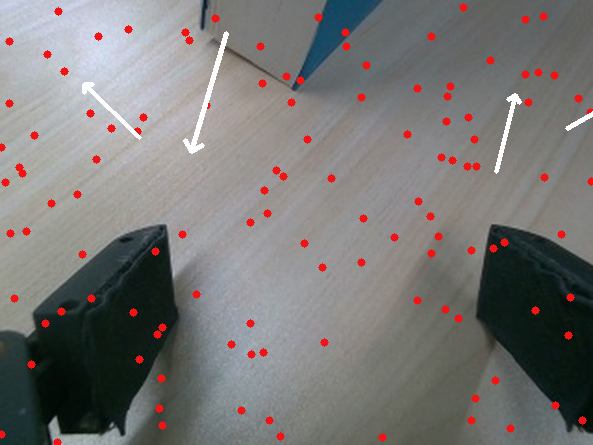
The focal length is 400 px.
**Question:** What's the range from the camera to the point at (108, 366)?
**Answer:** 63 millimeters

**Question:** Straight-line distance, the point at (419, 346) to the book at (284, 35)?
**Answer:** 104 millimeters

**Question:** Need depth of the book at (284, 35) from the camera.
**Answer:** 132 millimeters

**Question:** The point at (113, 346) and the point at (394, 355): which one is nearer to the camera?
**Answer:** the point at (113, 346)

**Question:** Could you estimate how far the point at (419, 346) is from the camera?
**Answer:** 102 millimeters

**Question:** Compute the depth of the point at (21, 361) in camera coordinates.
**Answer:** 54 millimeters

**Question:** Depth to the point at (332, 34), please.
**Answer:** 139 millimeters

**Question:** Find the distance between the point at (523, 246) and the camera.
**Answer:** 78 millimeters

